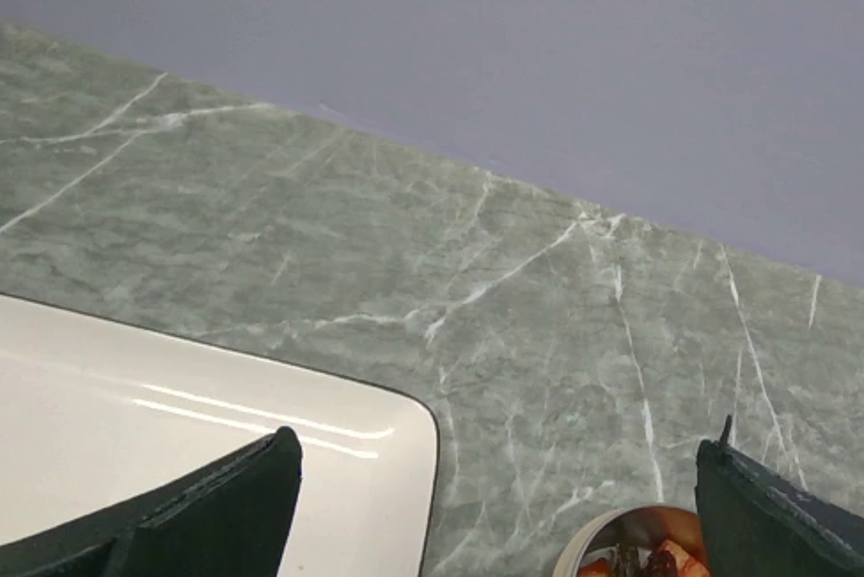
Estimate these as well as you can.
Would cropping away the right half of the photo leave the part of the white plate at (86,411) in it?
a: yes b: no

a

Would the right arm have the shorter reach to the white plate at (86,411), if arms stood at the photo's left and right edges?
a: yes b: no

b

